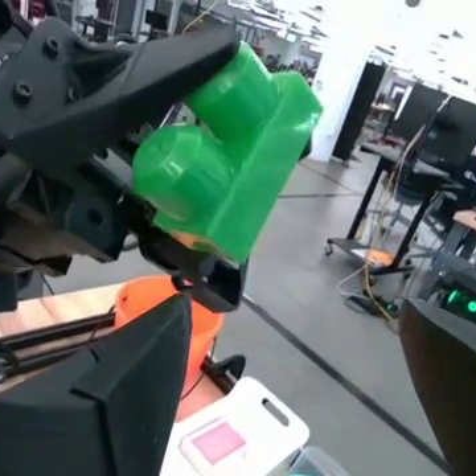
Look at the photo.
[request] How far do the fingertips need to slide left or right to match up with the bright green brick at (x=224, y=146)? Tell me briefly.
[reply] Looks like 2.1 centimetres left.
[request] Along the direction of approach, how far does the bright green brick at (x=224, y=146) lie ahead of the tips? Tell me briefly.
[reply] About 4.3 centimetres, forward only.
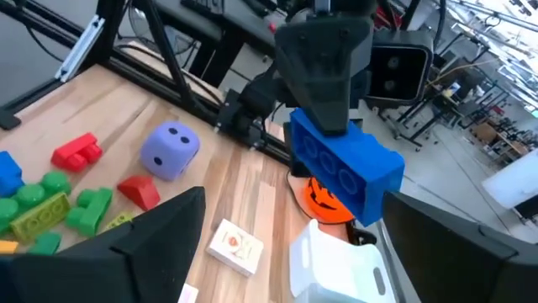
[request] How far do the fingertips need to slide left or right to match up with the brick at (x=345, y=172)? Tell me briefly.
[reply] Looks like 2.2 centimetres right.
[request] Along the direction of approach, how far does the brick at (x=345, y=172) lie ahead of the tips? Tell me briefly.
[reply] About 1.0 centimetres, forward only.
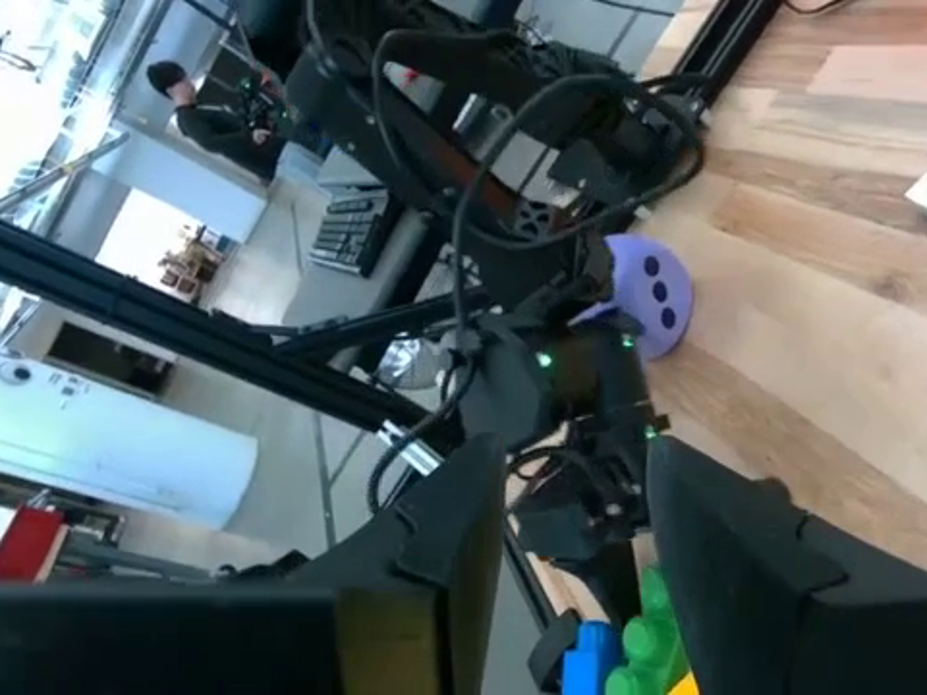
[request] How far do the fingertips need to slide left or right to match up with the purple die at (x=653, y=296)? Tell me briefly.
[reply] Looks like 9.4 centimetres right.
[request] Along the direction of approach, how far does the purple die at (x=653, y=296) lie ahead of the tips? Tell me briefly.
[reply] About 37.4 centimetres, forward only.
